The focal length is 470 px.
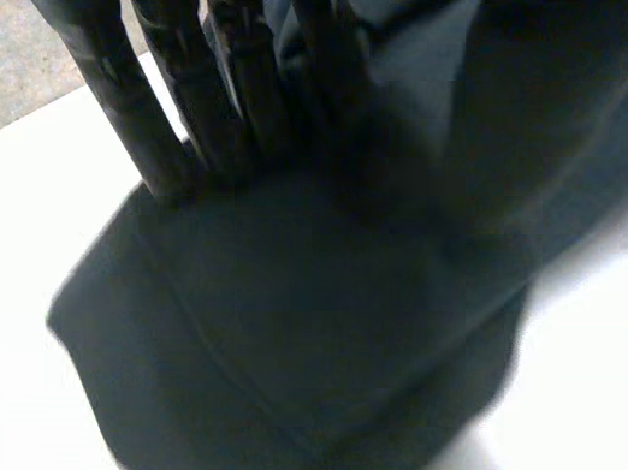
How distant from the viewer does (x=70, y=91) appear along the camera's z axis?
2.074 ft

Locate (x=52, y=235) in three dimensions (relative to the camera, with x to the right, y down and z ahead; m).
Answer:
(-0.251, 0.000, 0.450)

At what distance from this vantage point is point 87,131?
0.557 m

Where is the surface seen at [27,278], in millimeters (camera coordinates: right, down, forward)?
(-256, 39, 418)

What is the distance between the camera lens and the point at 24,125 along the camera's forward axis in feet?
1.972

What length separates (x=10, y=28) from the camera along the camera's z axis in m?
0.568

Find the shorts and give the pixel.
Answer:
[324,334]

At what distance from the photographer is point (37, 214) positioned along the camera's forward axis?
1.560 feet

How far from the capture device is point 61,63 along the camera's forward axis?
0.613 metres

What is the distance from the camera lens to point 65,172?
512 mm

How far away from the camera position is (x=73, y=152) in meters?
0.534
